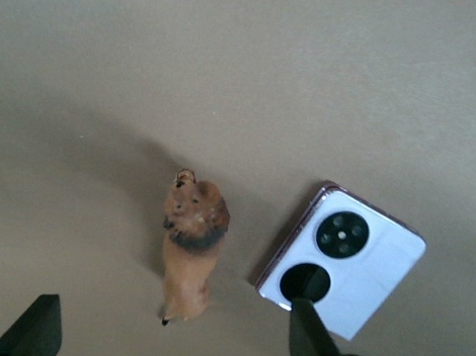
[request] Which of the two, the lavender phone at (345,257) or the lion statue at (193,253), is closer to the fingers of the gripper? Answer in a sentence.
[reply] If you compare the lavender phone at (345,257) and the lion statue at (193,253), the one nearest the gripper jaws is the lion statue.
